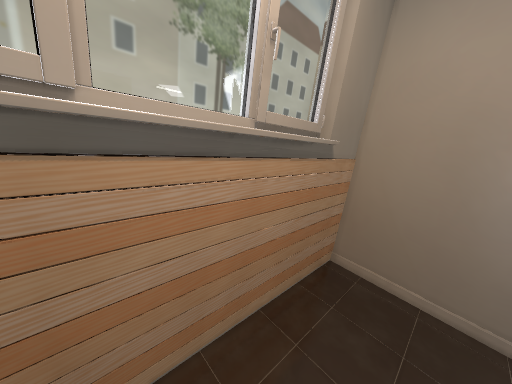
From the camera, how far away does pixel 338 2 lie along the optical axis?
4.064 ft

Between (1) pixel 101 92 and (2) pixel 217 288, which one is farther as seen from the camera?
(2) pixel 217 288

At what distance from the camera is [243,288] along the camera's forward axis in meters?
1.229

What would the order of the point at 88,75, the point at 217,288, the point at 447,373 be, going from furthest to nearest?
the point at 447,373 → the point at 217,288 → the point at 88,75

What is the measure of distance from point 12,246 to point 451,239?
220.6cm

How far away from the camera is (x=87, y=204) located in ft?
1.937

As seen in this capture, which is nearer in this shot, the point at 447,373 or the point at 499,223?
the point at 447,373

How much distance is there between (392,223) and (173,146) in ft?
5.827

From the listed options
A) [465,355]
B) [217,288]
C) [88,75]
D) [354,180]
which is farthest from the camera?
[354,180]

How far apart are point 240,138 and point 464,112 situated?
1.519 m

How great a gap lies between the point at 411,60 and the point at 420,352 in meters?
1.970

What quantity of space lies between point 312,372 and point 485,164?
63.96 inches

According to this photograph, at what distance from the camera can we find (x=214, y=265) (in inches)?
39.71

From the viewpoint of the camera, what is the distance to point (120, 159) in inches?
24.20

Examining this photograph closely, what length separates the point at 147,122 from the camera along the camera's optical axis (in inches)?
23.47

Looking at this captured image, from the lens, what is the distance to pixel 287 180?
1.226 metres

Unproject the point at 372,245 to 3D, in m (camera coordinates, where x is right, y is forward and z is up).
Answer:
(1.038, 1.832, -0.477)

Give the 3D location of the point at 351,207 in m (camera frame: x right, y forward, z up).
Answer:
(0.897, 1.931, -0.146)

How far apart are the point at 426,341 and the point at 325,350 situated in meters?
0.723

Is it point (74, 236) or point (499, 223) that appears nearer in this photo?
point (74, 236)

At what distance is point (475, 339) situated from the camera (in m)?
1.405

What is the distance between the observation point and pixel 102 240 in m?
0.643

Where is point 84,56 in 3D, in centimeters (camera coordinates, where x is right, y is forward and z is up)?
(-47.7, 57.2, 37.7)
